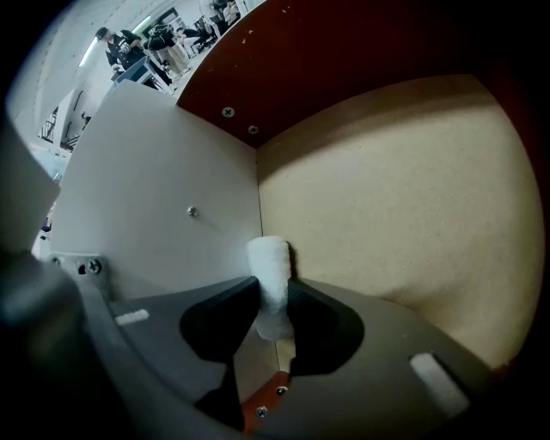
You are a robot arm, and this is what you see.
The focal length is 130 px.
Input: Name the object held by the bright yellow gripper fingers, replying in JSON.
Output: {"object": "small white roll", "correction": "the gripper fingers are black, not bright yellow"}
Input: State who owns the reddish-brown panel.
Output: The photo can't show who owns the reddish-brown panel.
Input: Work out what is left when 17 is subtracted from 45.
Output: Subtracting 17 from 45 leaves 28.
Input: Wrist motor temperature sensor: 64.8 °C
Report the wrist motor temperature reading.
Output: 64.8 °C
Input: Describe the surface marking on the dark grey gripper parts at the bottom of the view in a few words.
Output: Short pale stripes
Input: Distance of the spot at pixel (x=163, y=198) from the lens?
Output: 6.7cm
